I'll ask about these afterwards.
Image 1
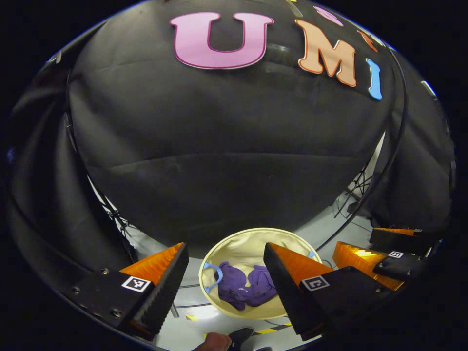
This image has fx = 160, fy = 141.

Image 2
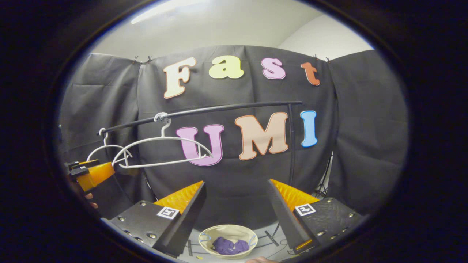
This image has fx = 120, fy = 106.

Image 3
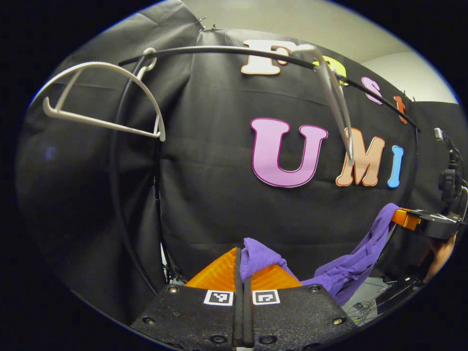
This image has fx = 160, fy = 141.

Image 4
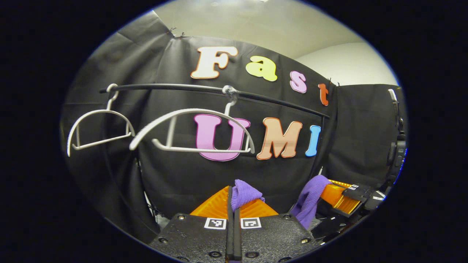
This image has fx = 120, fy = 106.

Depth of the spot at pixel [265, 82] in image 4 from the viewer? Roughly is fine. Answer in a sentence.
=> The camera is 0.65 m from the spot at pixel [265, 82] in image 4.
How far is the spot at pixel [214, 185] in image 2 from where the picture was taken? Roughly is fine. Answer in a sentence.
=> That's 0.73 m.
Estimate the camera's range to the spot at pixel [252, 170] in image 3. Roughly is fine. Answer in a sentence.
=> It's roughly 0.58 m from the lens.
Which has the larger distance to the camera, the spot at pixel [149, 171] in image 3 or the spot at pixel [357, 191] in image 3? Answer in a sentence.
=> The spot at pixel [357, 191] in image 3 is the more distant one.
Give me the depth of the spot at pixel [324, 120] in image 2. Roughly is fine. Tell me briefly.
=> Close to 0.76 m.
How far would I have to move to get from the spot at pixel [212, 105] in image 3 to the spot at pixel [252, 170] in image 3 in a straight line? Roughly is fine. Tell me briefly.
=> Roughly 0.33 m in a straight line.
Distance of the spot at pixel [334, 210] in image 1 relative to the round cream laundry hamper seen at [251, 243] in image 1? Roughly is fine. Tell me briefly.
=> Estimated: 1.07 m.
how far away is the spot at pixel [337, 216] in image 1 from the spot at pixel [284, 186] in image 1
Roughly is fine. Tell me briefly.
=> Straight line: 0.94 m.
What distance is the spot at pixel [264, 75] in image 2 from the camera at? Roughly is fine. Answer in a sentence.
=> The spot at pixel [264, 75] in image 2 sits about 0.71 m away.
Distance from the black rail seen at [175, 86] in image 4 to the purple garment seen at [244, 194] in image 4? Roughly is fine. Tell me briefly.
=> About 0.28 m apart.
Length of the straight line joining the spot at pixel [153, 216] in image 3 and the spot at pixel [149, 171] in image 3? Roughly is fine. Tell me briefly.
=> Around 0.19 m, point to point.
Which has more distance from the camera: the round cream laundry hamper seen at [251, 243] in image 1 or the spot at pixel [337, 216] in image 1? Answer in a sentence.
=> The spot at pixel [337, 216] in image 1, it's more distant.
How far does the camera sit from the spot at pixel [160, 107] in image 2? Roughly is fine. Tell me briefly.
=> 0.66 m.
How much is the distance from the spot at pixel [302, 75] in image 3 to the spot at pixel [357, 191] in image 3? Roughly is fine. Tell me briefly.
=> Roughly 0.66 m.
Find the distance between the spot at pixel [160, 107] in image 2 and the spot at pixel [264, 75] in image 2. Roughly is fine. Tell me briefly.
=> About 0.76 m apart.
